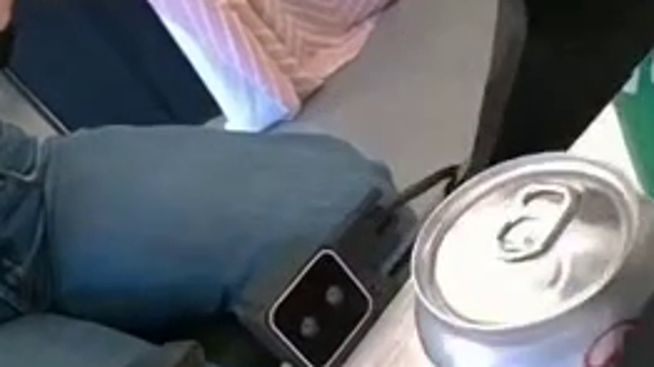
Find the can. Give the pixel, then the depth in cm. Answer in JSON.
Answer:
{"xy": [570, 363], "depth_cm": 16.1}

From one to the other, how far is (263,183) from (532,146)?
0.482 meters

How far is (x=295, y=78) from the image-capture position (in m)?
2.062

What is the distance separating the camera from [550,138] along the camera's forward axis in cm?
20.7

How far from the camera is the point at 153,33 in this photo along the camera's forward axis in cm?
202.5

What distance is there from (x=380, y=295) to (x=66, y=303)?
47.3 centimetres

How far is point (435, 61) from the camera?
191.9cm

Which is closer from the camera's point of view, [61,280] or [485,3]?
[61,280]

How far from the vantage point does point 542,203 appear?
18.5 cm

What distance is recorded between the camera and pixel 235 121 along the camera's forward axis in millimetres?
2103

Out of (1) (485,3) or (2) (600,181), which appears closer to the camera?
(2) (600,181)

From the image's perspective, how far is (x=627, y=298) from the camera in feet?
0.526

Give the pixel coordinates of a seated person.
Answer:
[165,126]

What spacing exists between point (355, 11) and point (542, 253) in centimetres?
203.8

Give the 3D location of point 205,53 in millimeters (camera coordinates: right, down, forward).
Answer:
(-275, -301, 1977)

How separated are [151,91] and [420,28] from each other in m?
0.686

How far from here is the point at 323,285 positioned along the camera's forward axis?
1.153 ft

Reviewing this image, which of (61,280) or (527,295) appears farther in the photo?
(61,280)

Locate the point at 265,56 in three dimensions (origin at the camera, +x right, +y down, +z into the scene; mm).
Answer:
(-136, -297, 1973)
